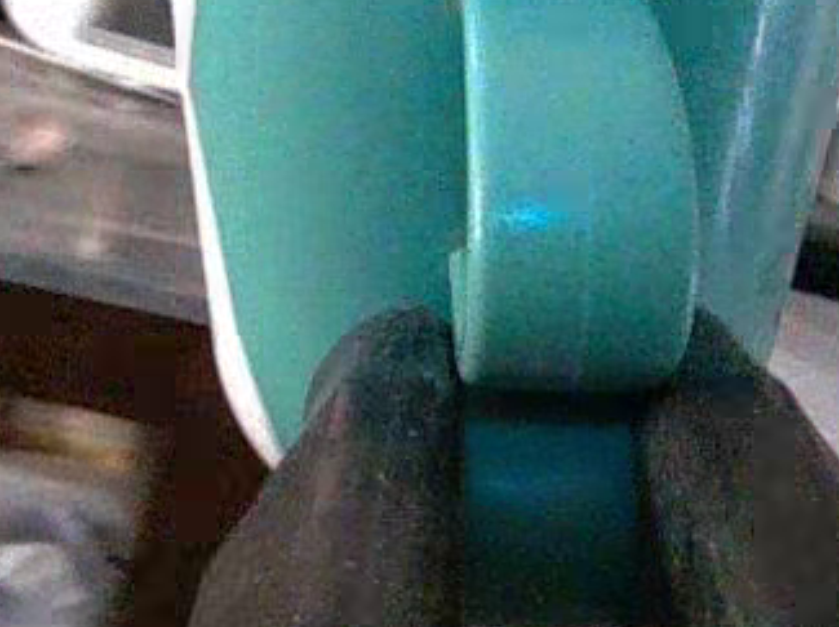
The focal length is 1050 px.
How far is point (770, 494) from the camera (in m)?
0.066
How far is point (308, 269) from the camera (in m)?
0.106
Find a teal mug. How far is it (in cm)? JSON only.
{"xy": [502, 63], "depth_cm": 7.7}
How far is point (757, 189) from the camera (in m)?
0.102
